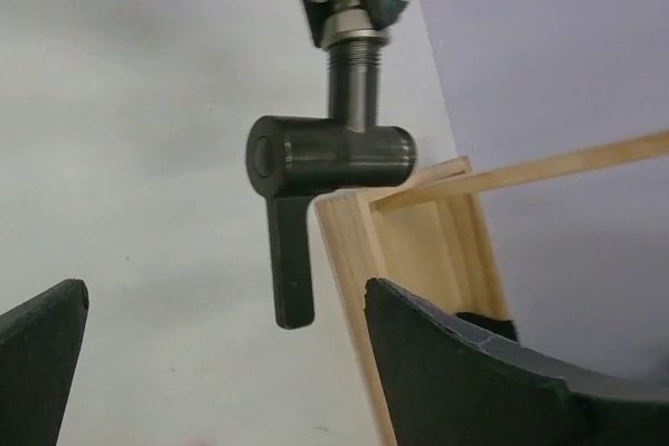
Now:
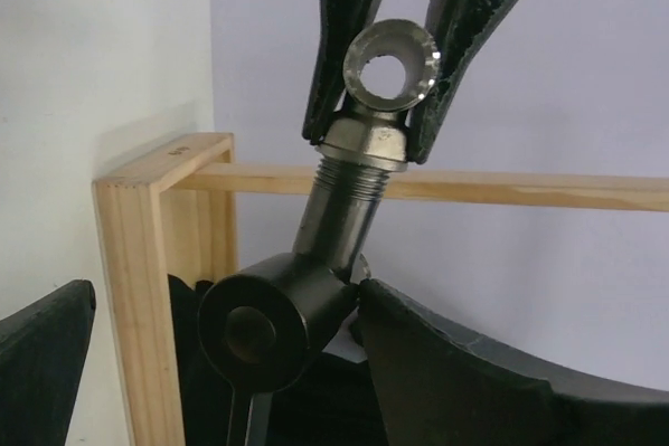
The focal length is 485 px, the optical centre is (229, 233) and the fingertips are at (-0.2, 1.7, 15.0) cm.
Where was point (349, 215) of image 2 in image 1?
[351, 80]
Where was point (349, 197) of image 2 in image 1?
[347, 66]
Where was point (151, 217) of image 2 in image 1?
[362, 221]
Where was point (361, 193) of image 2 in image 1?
[356, 61]
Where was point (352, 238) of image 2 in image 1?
[359, 99]
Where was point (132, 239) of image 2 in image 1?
[351, 245]
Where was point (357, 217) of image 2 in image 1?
[358, 80]
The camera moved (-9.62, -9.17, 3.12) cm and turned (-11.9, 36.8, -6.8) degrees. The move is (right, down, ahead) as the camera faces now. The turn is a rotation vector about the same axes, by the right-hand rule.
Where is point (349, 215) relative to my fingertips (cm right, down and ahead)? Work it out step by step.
Same point in image 1: (351, 80)
Lens distortion: small
With the camera's turn undone = (351, 80) rotated by (11.9, -36.8, 6.8) degrees = (50, -54)
Disparity in x = 50 - 349 = -299 px
Pixels from centre = 50 - 229 = -179 px
Depth = (focal length * move right - pixels from centre * move ahead) / disparity = (485 * (-9.62) - (-179) * 3.12) / (-299) = (-4665.7 - (-558.48)) / (-299) = -4107.22 / (-299) = 13.7 cm
Right of the camera = (x - centre x) * depth / focal length = (349 - 229) * 13.7 / 485 = 3.4 cm
Down from the camera = (y - centre y) * depth / focal length = (215 - 233) * 13.7 / 485 = -0.5 cm
Offset = (right, down, depth) - fingertips = (3.4, -0.5, 13.7) - (-0.2, 1.7, 15.0) = (3.6, -2.2, -1.3) cm
Is that point where the fingertips would close? no
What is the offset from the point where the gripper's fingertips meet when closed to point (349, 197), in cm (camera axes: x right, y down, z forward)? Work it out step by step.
Same point in image 1: (347, 66)
Lens distortion: small
With the camera's turn undone = (347, 66) rotated by (11.9, -36.8, 6.8) degrees = (47, -73)
Disparity in x = 47 - 349 = -302 px
Pixels from centre = 47 - 229 = -182 px
Depth = (focal length * move right - pixels from centre * move ahead) / disparity = (485 * (-9.62) - (-182) * 3.12) / (-302) = (-4665.7 - (-567.84)) / (-302) = -4097.86 / (-302) = 13.6 cm
Right of the camera = (x - centre x) * depth / focal length = (349 - 229) * 13.6 / 485 = 3.4 cm
Down from the camera = (y - centre y) * depth / focal length = (197 - 233) * 13.6 / 485 = -1.0 cm
Offset = (right, down, depth) - fingertips = (3.4, -1.0, 13.6) - (-0.2, 1.7, 15.0) = (3.6, -2.7, -1.4) cm
Is that point where the fingertips would close? no
